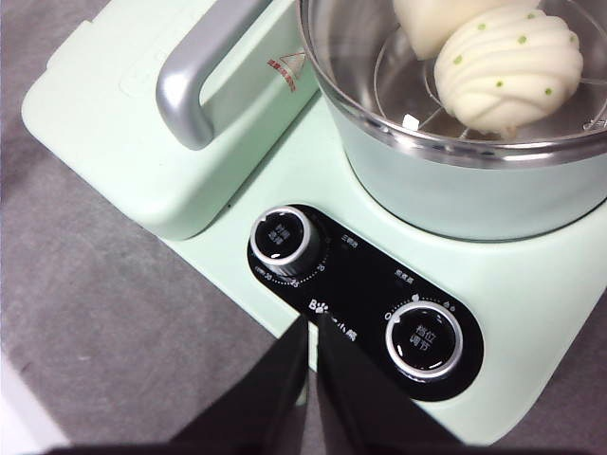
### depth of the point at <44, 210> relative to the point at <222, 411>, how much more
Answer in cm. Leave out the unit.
29.4

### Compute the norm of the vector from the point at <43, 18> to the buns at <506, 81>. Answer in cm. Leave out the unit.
51.4

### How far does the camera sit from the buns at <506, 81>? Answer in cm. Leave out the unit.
17.3

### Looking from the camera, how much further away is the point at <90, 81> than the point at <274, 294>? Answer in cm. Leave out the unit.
4.7

